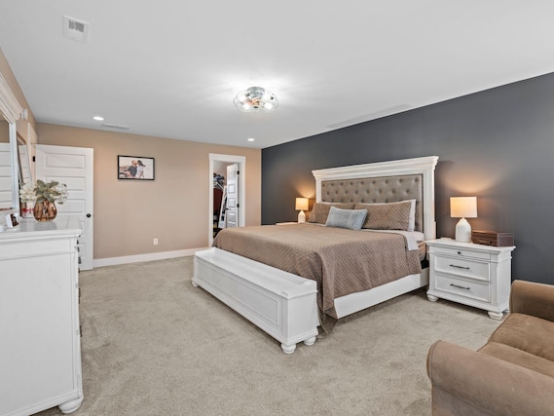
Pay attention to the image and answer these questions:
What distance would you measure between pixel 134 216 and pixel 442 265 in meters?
4.87

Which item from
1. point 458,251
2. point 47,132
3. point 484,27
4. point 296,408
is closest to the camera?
point 296,408

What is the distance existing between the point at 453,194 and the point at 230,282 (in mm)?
2913

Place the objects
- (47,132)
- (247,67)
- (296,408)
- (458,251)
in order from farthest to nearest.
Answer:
(47,132)
(458,251)
(247,67)
(296,408)

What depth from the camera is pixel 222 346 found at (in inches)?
89.1

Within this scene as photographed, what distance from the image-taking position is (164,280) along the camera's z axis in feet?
13.2

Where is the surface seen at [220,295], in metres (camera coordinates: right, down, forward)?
(-0.64, 0.98, 3.12)

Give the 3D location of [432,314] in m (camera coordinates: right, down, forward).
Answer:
(1.61, 1.10, 3.00)

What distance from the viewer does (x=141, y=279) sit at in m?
4.04

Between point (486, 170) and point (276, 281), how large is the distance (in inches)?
108

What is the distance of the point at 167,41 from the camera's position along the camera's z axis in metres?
2.13

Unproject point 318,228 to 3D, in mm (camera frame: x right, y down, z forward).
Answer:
(581, 289, 4006)

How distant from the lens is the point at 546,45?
7.74ft

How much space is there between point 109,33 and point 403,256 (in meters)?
3.46

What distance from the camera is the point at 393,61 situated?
257 cm

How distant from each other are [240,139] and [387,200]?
307 centimetres

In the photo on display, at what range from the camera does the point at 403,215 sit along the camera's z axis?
3681 millimetres

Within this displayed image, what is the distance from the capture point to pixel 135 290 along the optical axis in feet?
11.6

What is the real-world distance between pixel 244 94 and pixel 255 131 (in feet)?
6.56

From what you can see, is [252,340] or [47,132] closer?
[252,340]

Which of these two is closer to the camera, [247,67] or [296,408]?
[296,408]

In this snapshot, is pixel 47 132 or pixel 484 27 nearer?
pixel 484 27

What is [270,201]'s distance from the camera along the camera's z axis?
21.5 ft
